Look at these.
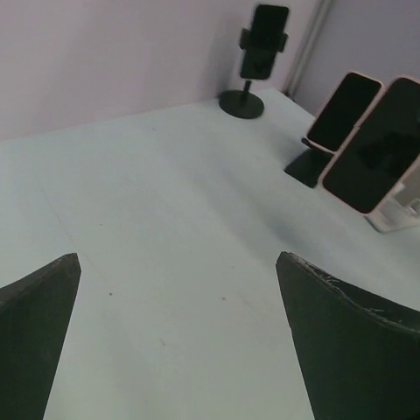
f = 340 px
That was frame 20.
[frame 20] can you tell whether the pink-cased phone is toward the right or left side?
right
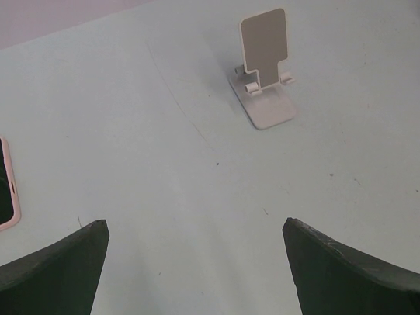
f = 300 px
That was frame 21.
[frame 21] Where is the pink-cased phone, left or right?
left
